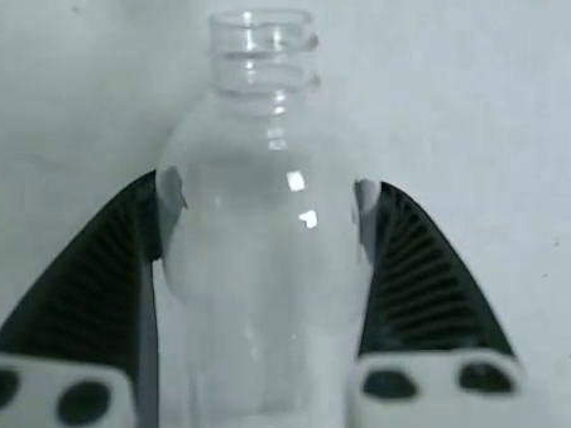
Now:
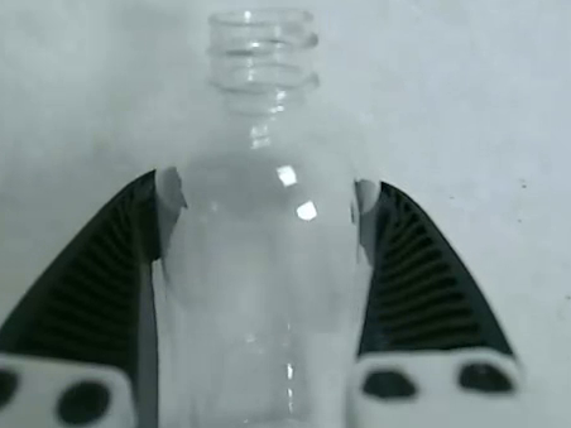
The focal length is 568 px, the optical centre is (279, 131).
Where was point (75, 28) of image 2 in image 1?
[169, 6]
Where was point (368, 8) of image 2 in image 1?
[453, 43]
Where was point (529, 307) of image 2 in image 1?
[536, 358]
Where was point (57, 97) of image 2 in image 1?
[137, 71]
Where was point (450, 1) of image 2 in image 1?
[531, 53]
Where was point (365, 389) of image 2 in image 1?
on the gripper
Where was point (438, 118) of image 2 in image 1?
[494, 162]
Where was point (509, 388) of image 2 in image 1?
on the gripper
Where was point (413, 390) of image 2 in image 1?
on the gripper
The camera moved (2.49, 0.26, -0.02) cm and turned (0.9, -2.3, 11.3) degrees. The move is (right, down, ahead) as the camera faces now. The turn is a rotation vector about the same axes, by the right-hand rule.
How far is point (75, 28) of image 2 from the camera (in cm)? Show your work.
In image 1: (169, 6)
Lens distortion: small
With the camera's turn undone = (169, 6) rotated by (-0.9, 2.3, -11.3) degrees = (171, 38)
Parallax in x = 171 − 75 = 96 px
Pixels from centre = 171 − 279 = -108 px
Depth = (focal length × move right − pixels from centre × move ahead) ÷ parallax = (568 × 2.49 − (-108) × (-0.02)) ÷ 96 = (1414.32 − 2.16) ÷ 96 = 1412.16 ÷ 96 = 14.7 cm
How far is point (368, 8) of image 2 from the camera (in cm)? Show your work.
In image 1: (453, 43)
Lens distortion: small
With the camera's turn undone = (453, 43) rotated by (-0.9, 2.3, -11.3) degrees = (458, 16)
Parallax in x = 458 − 368 = 90 px
Pixels from centre = 458 − 279 = 179 px
Depth = (focal length × move right − pixels from centre × move ahead) ÷ parallax = (568 × 2.49 − 179 × (-0.02)) ÷ 90 = (1414.32 − (-3.58)) ÷ 90 = 1417.9 ÷ 90 = 15.8 cm
